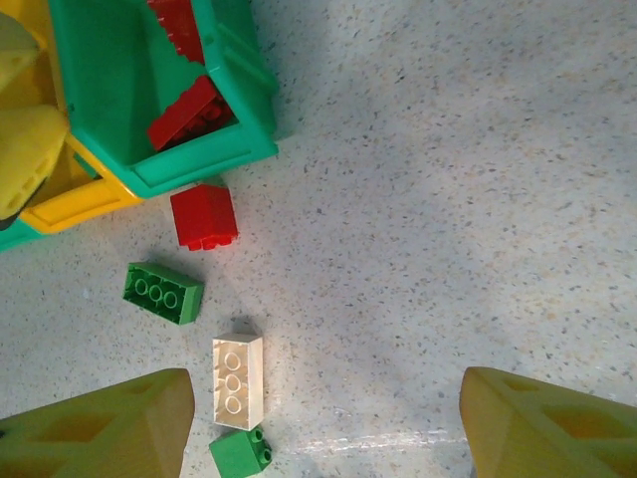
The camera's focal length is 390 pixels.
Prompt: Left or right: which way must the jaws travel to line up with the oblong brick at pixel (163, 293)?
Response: Left

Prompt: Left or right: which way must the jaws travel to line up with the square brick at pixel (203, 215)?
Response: Left

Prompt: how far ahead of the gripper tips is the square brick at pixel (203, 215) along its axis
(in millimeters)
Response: 187 millimeters

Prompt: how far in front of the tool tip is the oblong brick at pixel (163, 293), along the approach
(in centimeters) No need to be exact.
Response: 19 centimeters

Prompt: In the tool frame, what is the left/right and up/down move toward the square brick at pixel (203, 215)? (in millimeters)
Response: Left by 85 millimeters; down by 32 millimeters

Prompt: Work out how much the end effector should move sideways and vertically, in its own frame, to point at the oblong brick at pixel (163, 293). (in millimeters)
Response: Left by 126 millimeters; down by 99 millimeters

